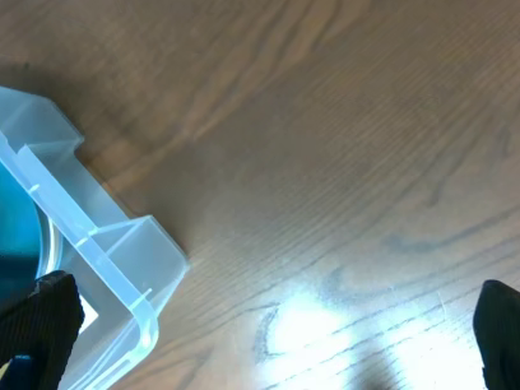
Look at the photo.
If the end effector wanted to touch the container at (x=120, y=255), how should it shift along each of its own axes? 11.6 cm left, 12.6 cm down, 18.3 cm forward.
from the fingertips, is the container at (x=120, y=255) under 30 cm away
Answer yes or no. Yes.
